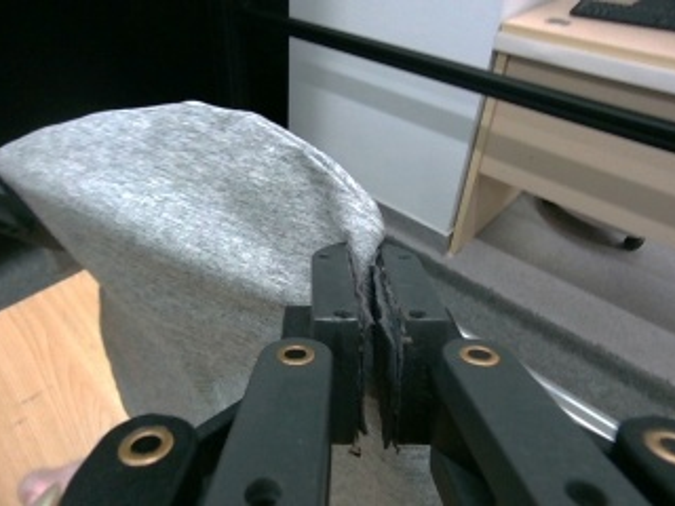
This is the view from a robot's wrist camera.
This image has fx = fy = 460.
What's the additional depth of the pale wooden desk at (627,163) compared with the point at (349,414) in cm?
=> 101.9
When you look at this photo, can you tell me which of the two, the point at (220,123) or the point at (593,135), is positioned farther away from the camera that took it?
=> point at (593,135)
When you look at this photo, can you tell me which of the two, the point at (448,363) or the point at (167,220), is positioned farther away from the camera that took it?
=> point at (167,220)
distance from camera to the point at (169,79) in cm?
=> 140.6
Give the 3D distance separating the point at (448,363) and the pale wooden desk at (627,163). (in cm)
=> 124.8
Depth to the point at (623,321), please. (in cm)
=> 134.9
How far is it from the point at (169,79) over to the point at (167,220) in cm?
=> 145.5
